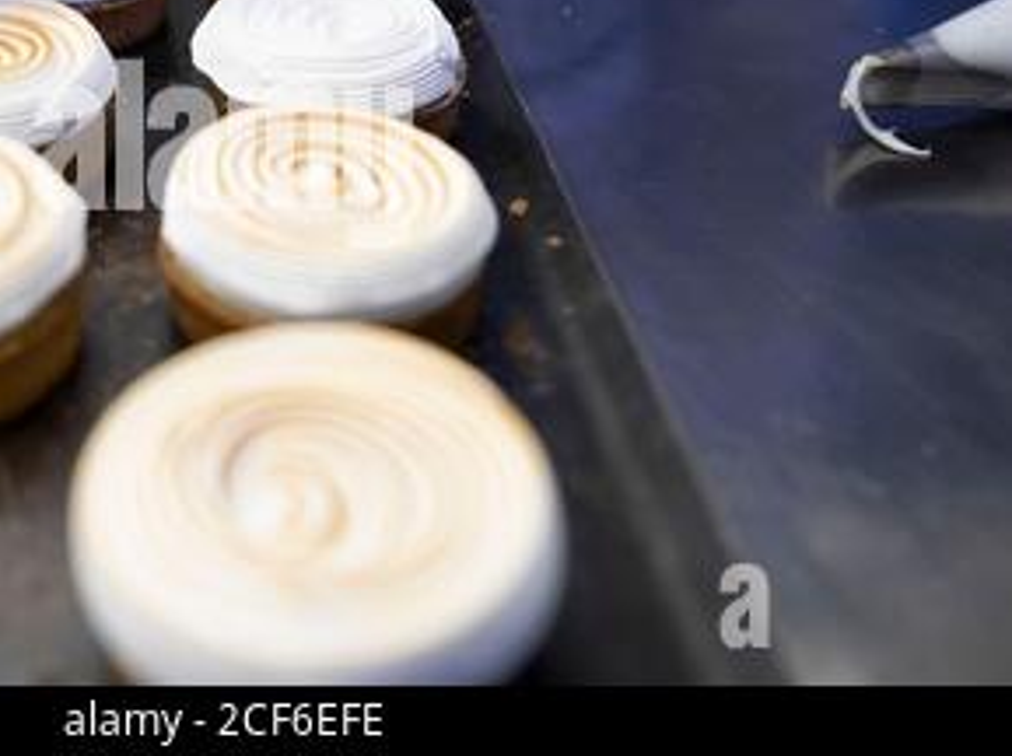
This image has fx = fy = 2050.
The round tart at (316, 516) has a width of 3.8 inches.
